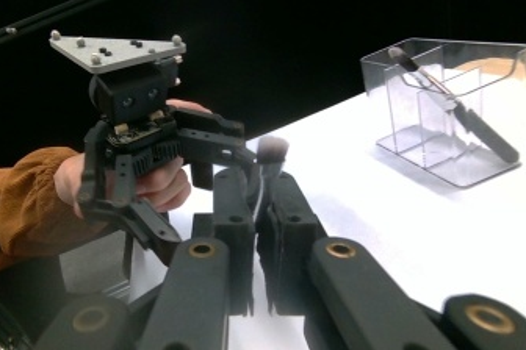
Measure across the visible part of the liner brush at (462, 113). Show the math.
Physical span ≈ 14.0 cm
Edge pixels: (390, 49), (515, 161)
Apparent span = √((515 - 390)² + (161 - 49)²) = 168 px
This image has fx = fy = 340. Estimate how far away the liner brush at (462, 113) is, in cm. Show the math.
Distance from the camera = focal length × physical span / apparent span = 340 × 14.0 / 168 = 28.3 cm
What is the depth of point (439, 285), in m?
0.219
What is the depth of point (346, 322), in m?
0.053
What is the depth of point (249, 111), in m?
0.872
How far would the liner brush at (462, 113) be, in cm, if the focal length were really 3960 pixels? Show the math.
Distance from the camera = focal length × physical span / apparent span = 3960 × 14.0 / 168 = 330.0 cm
